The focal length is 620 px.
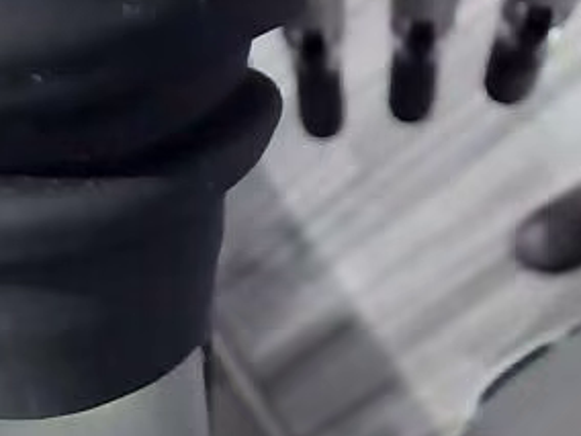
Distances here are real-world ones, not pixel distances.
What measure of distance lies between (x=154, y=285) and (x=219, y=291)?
615 millimetres

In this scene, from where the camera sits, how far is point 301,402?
646 mm

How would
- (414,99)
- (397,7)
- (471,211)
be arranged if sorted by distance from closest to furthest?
(397,7) < (414,99) < (471,211)

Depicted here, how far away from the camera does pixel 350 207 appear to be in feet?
1.990

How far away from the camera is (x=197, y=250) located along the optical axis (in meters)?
0.076

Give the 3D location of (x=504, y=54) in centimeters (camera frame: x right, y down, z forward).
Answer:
(5.5, -4.3, 15.4)

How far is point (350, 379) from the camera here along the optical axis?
0.619 m

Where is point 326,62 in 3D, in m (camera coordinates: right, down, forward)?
(0.009, -0.041, 0.161)

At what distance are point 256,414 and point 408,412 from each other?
0.485 feet

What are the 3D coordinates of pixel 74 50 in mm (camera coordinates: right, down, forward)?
(-18, -14, 53)

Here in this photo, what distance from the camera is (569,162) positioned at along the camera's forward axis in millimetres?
516

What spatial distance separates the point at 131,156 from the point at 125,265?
1.4 cm

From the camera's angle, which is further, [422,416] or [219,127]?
[422,416]

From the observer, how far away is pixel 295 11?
0.226 ft

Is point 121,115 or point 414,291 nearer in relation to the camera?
point 121,115

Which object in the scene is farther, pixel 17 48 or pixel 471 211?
pixel 471 211

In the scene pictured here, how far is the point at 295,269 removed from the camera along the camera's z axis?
2.097 feet

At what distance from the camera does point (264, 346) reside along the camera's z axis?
662 mm

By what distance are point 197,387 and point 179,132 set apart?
4.7 cm

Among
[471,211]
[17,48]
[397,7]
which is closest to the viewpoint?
[17,48]

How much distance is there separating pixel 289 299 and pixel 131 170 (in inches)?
23.20

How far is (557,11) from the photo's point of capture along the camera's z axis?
0.131 m
